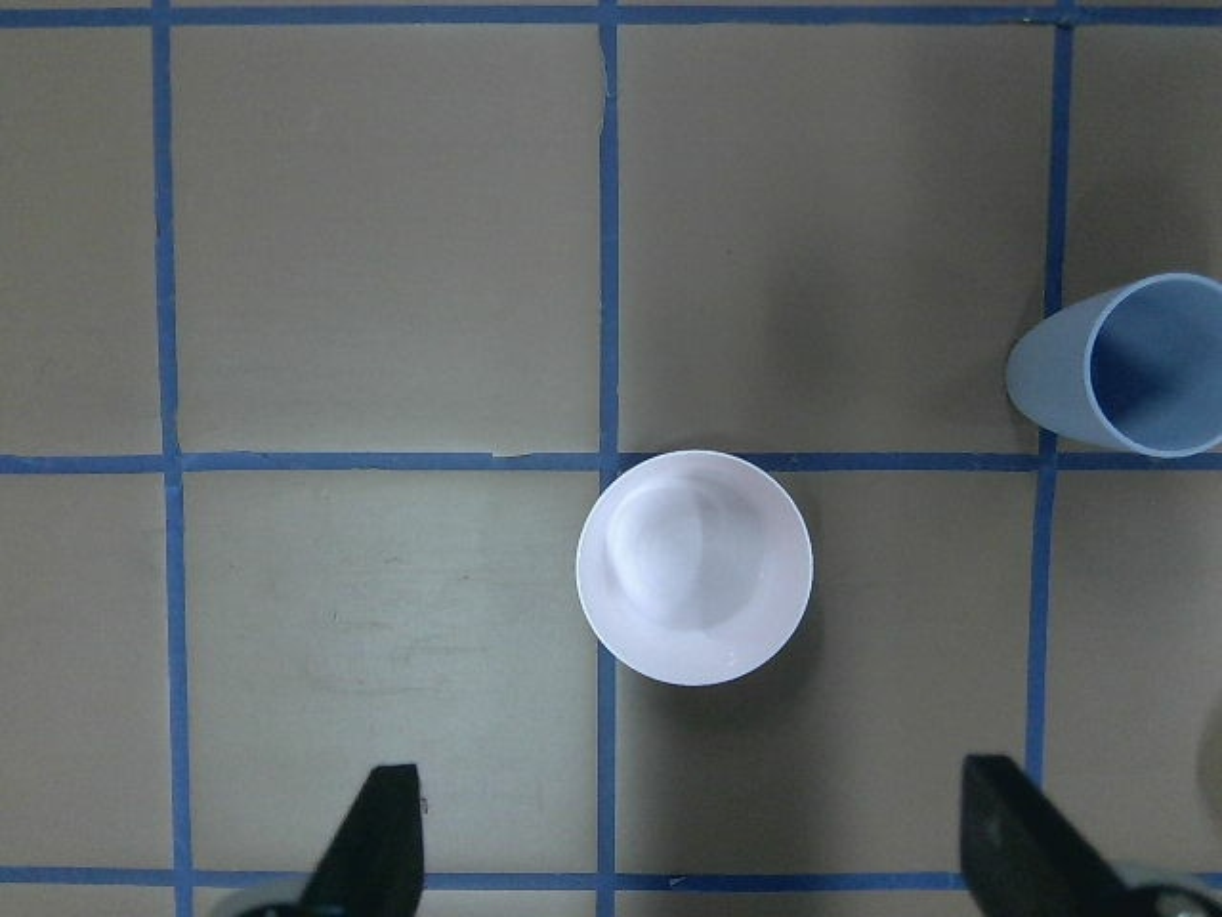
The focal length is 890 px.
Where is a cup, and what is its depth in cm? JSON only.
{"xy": [1117, 371], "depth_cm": 46.5}
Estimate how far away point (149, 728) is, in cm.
50.0
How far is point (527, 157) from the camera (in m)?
0.48
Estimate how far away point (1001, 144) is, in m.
0.48
